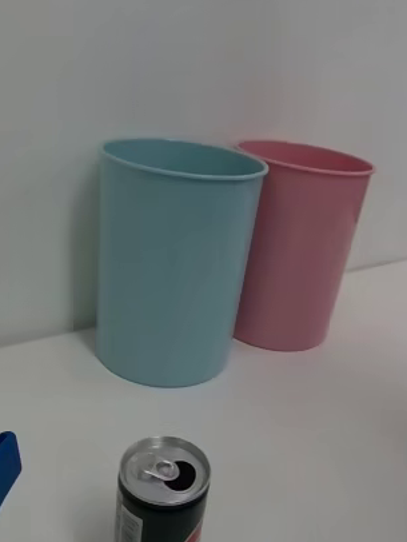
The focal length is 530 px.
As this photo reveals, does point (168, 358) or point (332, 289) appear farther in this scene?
point (332, 289)

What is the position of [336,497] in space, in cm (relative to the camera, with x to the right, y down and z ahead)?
(11.1, 18.8, 42.3)

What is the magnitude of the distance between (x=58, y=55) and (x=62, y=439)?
35.1 cm

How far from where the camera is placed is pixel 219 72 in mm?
599

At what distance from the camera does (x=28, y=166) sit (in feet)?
1.71

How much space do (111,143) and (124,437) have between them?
0.29 metres

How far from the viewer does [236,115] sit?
634mm

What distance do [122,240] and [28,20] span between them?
209 mm

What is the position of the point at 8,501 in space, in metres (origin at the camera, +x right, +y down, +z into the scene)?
(-0.147, 0.173, 0.390)

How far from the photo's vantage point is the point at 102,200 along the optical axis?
1.641ft

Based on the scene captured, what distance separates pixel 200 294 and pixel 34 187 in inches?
7.84

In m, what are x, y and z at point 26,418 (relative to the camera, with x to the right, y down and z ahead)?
(-0.161, 0.134, 0.475)

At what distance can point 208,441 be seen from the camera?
47.3cm

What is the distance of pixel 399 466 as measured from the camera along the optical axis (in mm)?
463

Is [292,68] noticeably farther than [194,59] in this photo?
Yes

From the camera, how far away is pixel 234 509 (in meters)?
0.40

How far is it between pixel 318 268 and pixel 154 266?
0.21m

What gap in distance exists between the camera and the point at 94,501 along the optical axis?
1.302 feet

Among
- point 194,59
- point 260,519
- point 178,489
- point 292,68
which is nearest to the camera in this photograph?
point 178,489

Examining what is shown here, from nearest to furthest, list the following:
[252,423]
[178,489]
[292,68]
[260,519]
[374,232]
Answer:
[178,489] < [260,519] < [252,423] < [292,68] < [374,232]

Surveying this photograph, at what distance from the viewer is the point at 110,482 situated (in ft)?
1.36

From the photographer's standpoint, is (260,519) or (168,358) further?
(168,358)

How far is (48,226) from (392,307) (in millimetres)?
515
